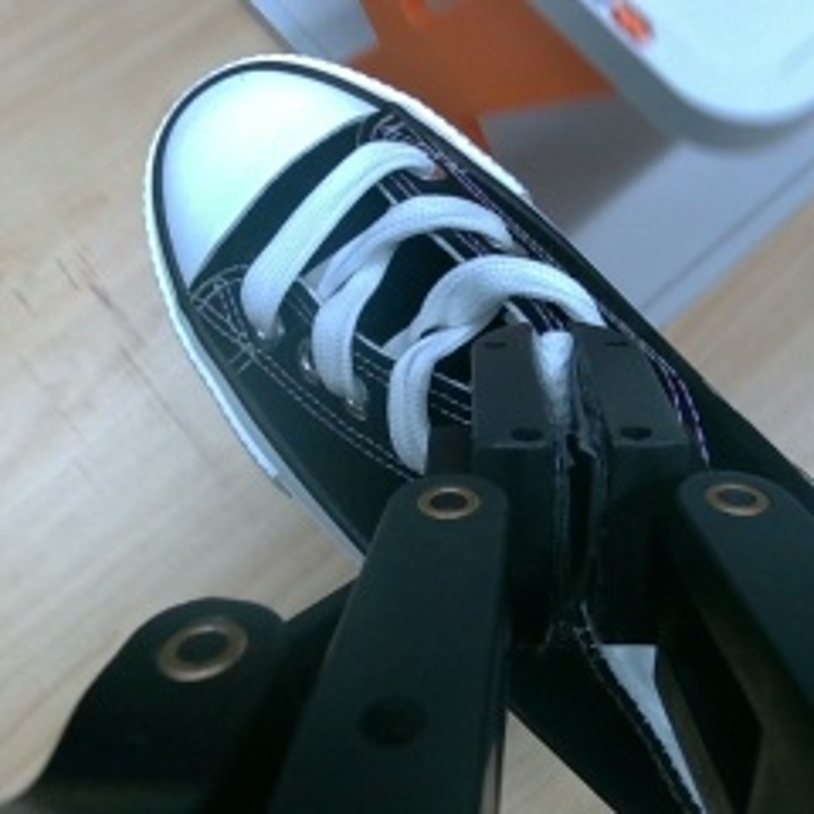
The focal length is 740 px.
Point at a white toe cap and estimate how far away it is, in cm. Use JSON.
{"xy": [242, 188], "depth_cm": 16.3}
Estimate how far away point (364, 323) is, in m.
0.156
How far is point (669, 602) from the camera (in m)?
0.085
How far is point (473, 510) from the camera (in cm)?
7.8
